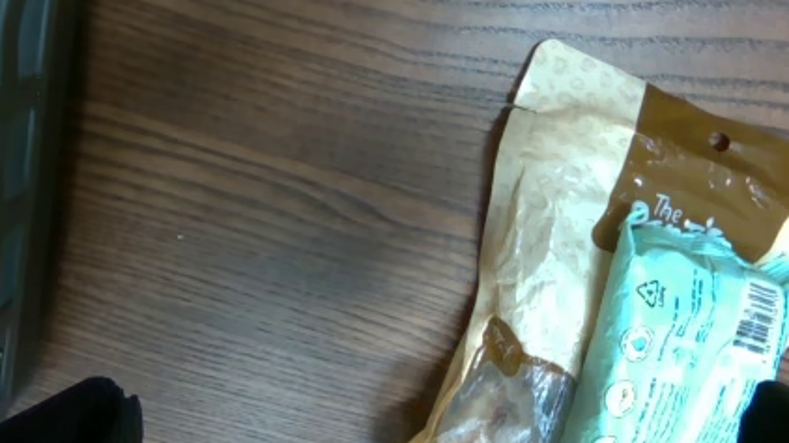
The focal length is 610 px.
Is it the barcode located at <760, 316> or the teal packet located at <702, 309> that is closer to the gripper's fingertips? the teal packet
Work out the camera-relative left/right, up/down and forward/back move that takes the barcode located at <760, 316> to the spot where the brown snack bag located at <614, 154> is. 5.1 cm to the left, 5.7 cm up, 0.1 cm forward
